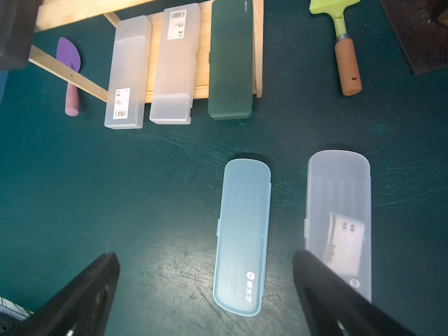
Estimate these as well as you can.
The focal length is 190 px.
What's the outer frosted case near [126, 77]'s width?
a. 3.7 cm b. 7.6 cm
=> b. 7.6 cm
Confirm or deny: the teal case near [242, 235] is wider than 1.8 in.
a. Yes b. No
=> a. Yes
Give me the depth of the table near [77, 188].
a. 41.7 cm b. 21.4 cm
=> a. 41.7 cm
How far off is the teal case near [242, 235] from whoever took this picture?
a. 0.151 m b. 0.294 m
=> b. 0.294 m
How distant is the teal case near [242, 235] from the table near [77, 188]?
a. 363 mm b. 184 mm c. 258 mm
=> a. 363 mm
